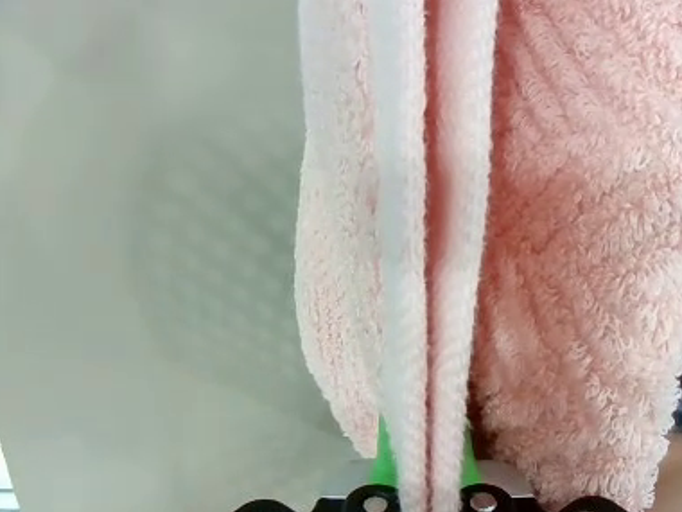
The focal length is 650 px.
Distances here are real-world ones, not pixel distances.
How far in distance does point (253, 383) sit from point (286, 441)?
63mm

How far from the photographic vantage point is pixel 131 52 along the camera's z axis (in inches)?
18.27

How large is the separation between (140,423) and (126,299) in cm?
11.2

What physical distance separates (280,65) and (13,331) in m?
0.310

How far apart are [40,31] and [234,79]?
6.34 inches

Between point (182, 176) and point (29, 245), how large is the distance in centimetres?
13.9

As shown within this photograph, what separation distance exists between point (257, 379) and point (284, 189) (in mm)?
163

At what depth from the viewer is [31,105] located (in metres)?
0.459

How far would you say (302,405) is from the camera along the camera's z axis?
1.818 feet

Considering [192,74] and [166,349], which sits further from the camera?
[166,349]

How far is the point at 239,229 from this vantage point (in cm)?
51.0

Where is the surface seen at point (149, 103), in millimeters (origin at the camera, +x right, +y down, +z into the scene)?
(-148, -116, 476)

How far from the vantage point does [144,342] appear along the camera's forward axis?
0.519m

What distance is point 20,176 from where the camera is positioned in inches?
18.53

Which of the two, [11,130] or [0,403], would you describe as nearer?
[11,130]

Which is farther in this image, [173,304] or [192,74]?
[173,304]

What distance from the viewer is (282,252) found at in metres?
0.520

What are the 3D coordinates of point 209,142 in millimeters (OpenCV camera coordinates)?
(-103, -87, 490)

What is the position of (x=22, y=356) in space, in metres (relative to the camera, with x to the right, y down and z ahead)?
(-0.272, 0.084, 0.503)

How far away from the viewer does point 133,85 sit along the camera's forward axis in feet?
1.543

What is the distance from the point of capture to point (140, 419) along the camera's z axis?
0.534m
